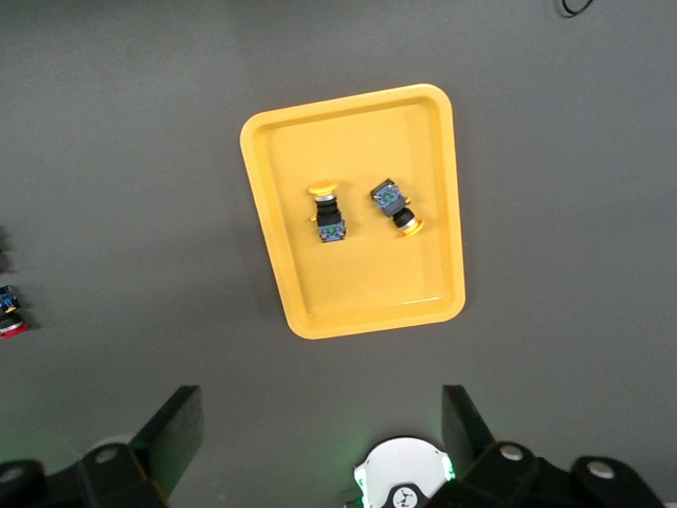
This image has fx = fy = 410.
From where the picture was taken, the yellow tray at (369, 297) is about 25 inches away.
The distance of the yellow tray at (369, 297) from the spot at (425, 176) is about 8 inches.
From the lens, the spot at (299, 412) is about 28 inches away.
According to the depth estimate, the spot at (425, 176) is 22 inches from the camera.
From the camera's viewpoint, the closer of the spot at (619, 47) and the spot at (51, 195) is the spot at (619, 47).
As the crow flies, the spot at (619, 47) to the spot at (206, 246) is 23 inches.
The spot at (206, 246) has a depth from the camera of 24 inches.
